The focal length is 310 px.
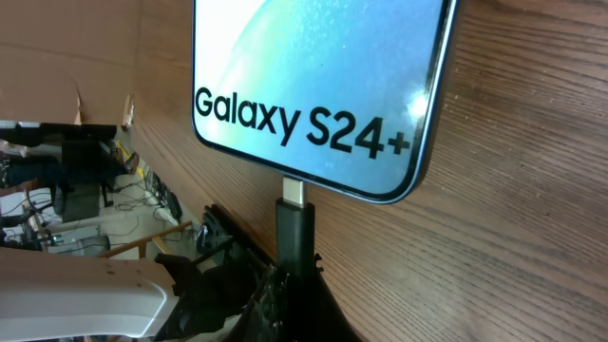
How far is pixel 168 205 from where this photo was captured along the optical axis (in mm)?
2412

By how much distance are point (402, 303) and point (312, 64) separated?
310 millimetres

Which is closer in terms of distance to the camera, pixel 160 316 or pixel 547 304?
pixel 547 304

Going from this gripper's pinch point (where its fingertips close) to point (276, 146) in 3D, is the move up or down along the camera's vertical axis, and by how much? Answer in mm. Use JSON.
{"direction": "up", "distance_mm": 40}

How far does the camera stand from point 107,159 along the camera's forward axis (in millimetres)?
3140

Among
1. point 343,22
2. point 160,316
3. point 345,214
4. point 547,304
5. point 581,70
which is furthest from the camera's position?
point 345,214

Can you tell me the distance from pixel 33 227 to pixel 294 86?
3098 mm

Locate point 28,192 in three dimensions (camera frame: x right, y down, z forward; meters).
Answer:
(-2.412, 0.201, 2.693)

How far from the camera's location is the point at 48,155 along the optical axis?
112.07 inches

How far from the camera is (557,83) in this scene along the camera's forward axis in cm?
21.9

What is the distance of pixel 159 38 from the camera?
638 mm

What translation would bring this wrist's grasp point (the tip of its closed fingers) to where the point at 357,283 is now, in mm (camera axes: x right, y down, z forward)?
(64, 94, 254)

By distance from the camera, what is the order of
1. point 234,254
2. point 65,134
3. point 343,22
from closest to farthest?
point 343,22 < point 234,254 < point 65,134

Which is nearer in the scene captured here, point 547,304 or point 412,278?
point 547,304

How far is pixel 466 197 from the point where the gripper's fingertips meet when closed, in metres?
0.223

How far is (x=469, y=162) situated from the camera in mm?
262

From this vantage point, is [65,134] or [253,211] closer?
[253,211]

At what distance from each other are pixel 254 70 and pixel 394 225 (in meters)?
0.272

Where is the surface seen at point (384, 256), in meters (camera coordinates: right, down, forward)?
(0.087, 0.092, 0.324)

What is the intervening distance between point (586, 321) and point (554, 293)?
0.023 meters

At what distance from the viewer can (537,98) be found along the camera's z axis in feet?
0.745

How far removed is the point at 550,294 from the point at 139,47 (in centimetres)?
83.6

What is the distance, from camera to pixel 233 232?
47.9 centimetres

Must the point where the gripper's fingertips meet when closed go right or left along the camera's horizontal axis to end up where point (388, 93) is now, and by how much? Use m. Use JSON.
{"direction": "right", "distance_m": 0.017}

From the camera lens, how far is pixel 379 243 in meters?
0.327

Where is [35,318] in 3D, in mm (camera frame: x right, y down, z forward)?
(-195, 110, 225)

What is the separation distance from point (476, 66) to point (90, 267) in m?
0.368
